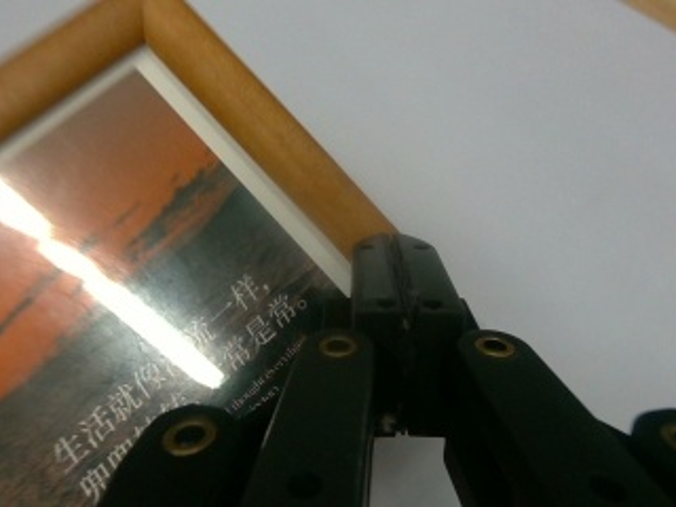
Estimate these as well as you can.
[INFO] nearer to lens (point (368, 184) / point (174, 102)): point (174, 102)
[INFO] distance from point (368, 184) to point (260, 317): 0.102 m
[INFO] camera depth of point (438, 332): 0.076 m
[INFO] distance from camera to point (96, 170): 0.093 m
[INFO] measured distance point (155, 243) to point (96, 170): 0.019 m
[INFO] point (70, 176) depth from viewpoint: 0.092 m
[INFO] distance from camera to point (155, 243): 0.093 m
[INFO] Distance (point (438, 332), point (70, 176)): 0.078 m
